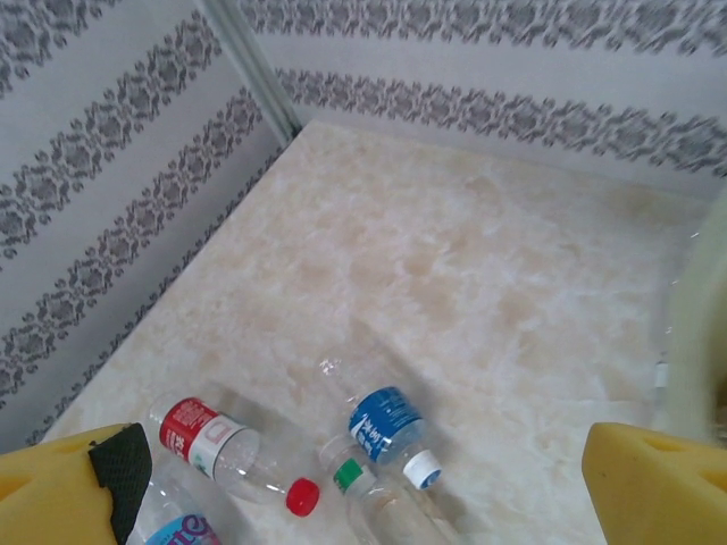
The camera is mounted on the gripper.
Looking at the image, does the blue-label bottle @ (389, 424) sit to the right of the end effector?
yes
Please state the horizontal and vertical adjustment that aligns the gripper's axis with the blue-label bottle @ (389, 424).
right by 2.3 cm, down by 22.5 cm
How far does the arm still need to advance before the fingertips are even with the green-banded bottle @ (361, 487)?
about 21.7 cm
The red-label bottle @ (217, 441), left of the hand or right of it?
left
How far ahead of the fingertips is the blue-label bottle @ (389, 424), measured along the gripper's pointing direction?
about 24.0 cm
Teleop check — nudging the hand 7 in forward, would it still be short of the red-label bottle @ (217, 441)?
yes
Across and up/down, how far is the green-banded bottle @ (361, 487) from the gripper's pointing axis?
left by 0.1 cm, down by 28.2 cm
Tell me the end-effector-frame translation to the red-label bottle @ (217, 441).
left by 14.9 cm, down by 27.7 cm, forward by 26.9 cm
